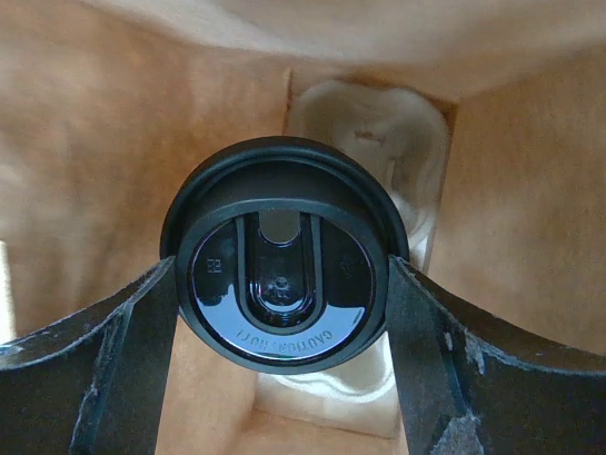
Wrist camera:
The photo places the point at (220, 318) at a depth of 14.7cm.
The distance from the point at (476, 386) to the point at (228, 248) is 8.6cm.
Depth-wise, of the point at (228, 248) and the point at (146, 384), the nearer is the point at (146, 384).
